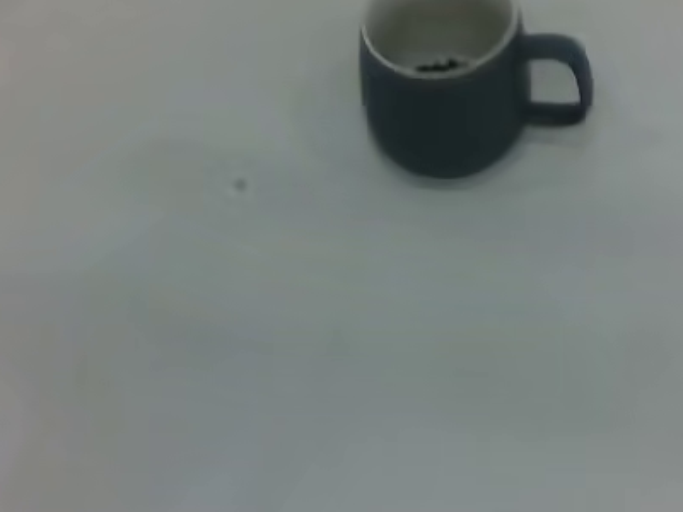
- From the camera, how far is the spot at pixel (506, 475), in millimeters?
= 486
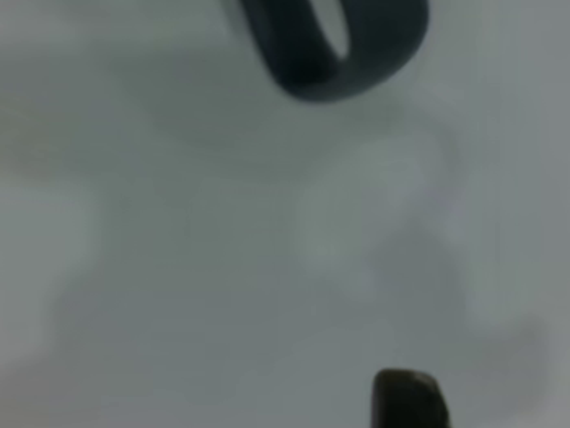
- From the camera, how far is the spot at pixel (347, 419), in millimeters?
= 254
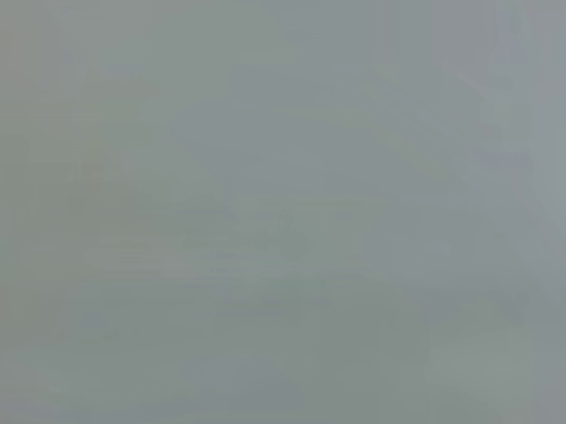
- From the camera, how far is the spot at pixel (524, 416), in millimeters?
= 524
